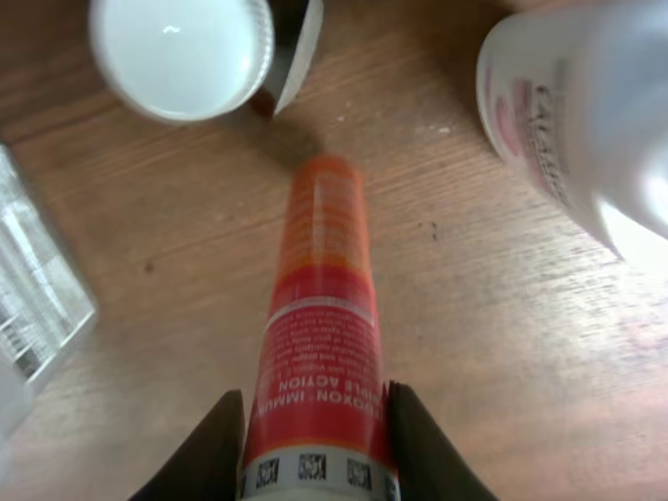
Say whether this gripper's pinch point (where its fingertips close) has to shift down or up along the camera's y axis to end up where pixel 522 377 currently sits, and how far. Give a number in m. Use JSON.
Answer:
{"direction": "down", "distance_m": 0.031}

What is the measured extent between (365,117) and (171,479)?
159mm

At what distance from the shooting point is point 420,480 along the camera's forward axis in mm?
68

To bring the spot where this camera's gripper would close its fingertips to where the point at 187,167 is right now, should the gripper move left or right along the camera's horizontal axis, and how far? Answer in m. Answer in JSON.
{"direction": "left", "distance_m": 0.059}

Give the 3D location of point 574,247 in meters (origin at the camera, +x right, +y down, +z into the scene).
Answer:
(0.106, -0.002, 0.208)

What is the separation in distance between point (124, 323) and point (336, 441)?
202 millimetres

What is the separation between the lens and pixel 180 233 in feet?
0.703

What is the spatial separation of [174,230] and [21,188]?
0.230ft

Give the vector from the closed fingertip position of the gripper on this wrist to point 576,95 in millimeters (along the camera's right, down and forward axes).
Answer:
(59, -67, 3)

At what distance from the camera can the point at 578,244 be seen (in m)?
0.208

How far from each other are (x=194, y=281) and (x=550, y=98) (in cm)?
17.6

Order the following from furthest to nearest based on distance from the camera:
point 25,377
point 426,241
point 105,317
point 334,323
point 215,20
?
1. point 105,317
2. point 426,241
3. point 25,377
4. point 334,323
5. point 215,20

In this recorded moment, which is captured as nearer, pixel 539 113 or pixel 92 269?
pixel 539 113

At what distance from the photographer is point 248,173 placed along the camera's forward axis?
0.657ft

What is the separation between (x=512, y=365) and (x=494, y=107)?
0.455 ft

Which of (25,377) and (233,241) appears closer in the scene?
(25,377)

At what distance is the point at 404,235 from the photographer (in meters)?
0.210

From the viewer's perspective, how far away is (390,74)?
0.181 m

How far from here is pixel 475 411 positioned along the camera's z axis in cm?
25.2

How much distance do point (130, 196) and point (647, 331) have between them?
25.4 centimetres

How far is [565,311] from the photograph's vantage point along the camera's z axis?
22.3cm

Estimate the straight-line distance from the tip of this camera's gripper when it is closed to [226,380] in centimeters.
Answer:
17.1

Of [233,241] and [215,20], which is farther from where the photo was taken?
[233,241]

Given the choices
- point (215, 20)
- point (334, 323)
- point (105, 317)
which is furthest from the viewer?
point (105, 317)

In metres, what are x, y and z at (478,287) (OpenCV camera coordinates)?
(0.067, 0.017, 0.219)

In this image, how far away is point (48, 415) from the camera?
0.897 ft

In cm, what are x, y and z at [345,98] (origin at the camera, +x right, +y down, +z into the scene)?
(0.4, -6.2, 18.5)
